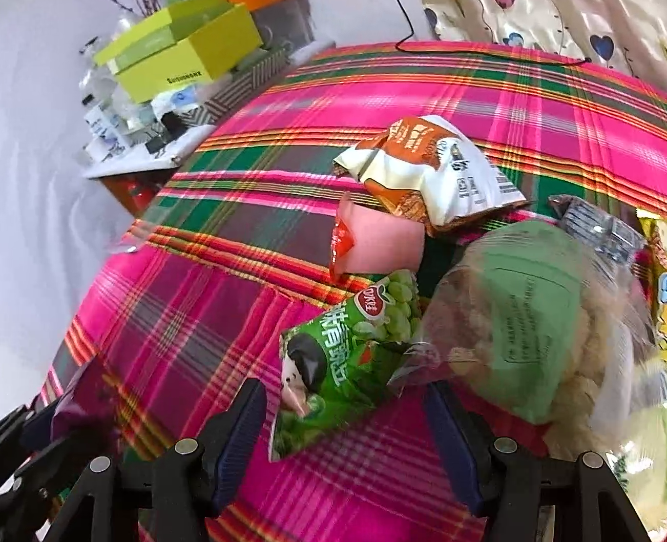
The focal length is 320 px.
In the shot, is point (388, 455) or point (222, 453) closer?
point (222, 453)

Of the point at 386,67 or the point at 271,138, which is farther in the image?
the point at 386,67

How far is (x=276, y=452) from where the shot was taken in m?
0.11

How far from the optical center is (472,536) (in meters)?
0.08

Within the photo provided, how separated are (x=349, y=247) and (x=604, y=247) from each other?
0.12 metres

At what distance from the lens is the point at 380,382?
0.11 m

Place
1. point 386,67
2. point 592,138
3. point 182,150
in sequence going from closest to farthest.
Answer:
point 592,138 → point 386,67 → point 182,150

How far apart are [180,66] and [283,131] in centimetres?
28.3

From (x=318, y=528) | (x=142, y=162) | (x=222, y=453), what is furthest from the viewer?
(x=142, y=162)

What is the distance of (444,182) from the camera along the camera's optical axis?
0.12m

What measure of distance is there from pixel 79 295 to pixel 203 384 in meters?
1.08

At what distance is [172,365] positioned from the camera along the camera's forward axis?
17.2cm

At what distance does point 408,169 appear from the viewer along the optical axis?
14.2cm

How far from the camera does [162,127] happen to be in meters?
0.43

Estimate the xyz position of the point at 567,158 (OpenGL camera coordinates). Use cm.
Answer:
(16.7, 8.7, -17.1)

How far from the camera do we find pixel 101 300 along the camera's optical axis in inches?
9.68

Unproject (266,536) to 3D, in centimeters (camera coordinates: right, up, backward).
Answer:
(-3.2, -11.7, -10.1)

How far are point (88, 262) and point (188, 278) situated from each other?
0.99 meters

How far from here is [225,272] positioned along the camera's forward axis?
0.664 ft

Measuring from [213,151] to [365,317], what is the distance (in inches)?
12.18

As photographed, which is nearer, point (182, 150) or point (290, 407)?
point (290, 407)

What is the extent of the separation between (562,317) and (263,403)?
0.10 meters

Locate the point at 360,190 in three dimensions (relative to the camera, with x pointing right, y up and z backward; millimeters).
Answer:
(18, 54, -206)
